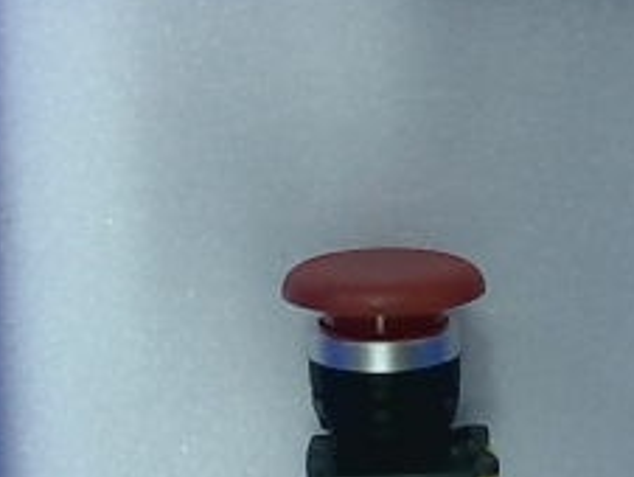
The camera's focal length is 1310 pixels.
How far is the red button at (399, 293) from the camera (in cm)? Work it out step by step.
Real size ≈ 3.7 cm
Endpoints: (284, 293), (481, 293)
Size in pixels = 481 - 284 = 197 px
Distance = focal length · real size / size in pixels = 1310 · 3.7 / 197 = 24.6 cm
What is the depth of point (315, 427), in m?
0.272
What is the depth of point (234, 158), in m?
0.266
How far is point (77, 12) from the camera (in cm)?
26.0
